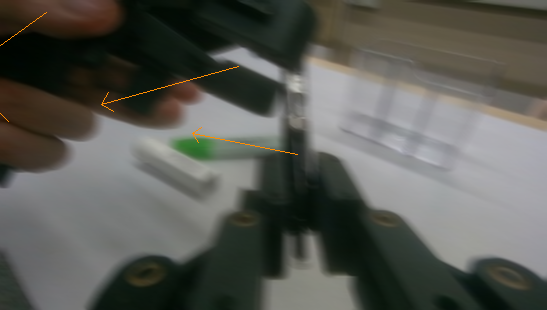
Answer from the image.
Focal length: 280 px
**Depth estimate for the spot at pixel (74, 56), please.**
approximately 12.6 centimetres

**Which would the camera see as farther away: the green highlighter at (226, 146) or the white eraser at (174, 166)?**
the green highlighter

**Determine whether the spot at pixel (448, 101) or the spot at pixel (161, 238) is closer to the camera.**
the spot at pixel (161, 238)

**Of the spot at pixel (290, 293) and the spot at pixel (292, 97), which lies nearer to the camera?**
the spot at pixel (292, 97)

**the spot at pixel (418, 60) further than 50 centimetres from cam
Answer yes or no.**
no

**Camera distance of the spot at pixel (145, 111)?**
approximately 15.6 centimetres

